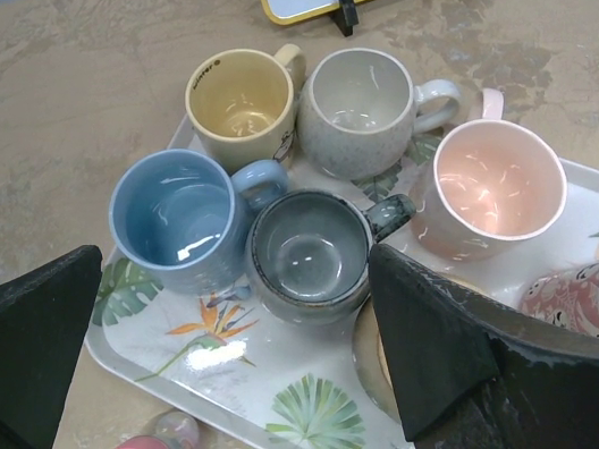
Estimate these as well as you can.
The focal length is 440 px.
[request] If the picture were rotated 90 degrees to the right, would the grey-blue cup located at x=311, y=240 sit below or above the light blue cup located at x=179, y=217?
A) below B) above
[reply] A)
[request] Scanning the photo from top to bottom, do you reach the light blue cup located at x=179, y=217 before the yellow cup located at x=243, y=90?
A) no B) yes
[reply] A)
[request] If a robot asked for the leftmost of the light blue cup located at x=179, y=217 and the grey-blue cup located at x=311, y=240 picked the light blue cup located at x=179, y=217, did it make a mistake?
A) no B) yes
[reply] A)
